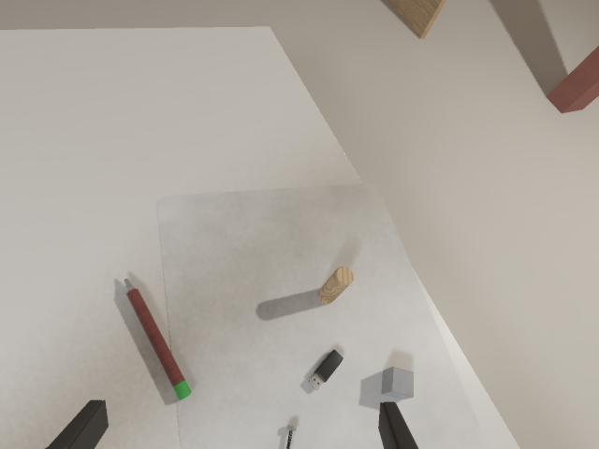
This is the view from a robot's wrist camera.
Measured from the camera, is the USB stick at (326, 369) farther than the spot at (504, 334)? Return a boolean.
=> false
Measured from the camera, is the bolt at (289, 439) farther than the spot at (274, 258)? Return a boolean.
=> false
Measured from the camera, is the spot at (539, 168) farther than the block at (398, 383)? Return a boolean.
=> true
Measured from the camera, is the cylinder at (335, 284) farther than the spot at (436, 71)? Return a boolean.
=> false
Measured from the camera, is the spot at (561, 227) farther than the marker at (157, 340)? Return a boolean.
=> true
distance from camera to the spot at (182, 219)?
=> 44.2 centimetres
